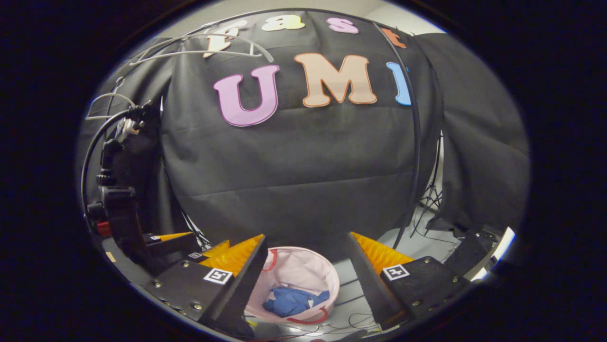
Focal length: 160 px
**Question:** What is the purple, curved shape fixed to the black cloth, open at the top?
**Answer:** A letter U

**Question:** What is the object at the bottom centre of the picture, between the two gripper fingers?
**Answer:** It is a pale pink basket with red handles.

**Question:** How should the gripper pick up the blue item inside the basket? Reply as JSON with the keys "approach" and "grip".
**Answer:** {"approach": "come down from above through the open top, keeping clear of the rim", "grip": "pinch a raised fold gently and lift straight up"}

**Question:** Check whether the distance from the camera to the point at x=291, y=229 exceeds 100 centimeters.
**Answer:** Nope.

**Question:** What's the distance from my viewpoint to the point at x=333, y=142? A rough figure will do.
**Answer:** About 61 centimeters.

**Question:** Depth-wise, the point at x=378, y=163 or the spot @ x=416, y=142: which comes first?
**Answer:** The spot @ x=416, y=142.

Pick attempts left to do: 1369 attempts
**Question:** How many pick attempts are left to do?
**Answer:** There are 1369 pick attempts left to do.

